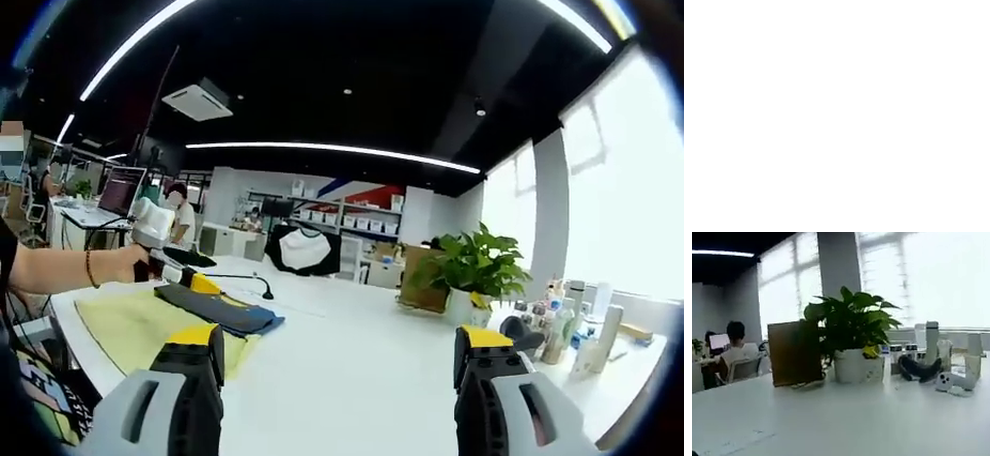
| the white table @ 894,436 or the spot at 808,305 in front | the white table @ 894,436 |
| the white table @ 894,436 to the potted plant @ 850,333 dist | 48.7 centimeters |
| closer to camera (the potted plant @ 850,333 vs the spot at 745,416) | the spot at 745,416 |
| deeper of the spot at 810,263 and the spot at 976,278 | the spot at 810,263 |
| measured depth of the spot at 910,341 | 235.7 centimeters |
| camera-nearest of the spot at 929,248 and the spot at 836,414 | the spot at 836,414 |
| estimated 3D distance, the spot at 910,341 to the spot at 929,248 | 110.1 centimeters |
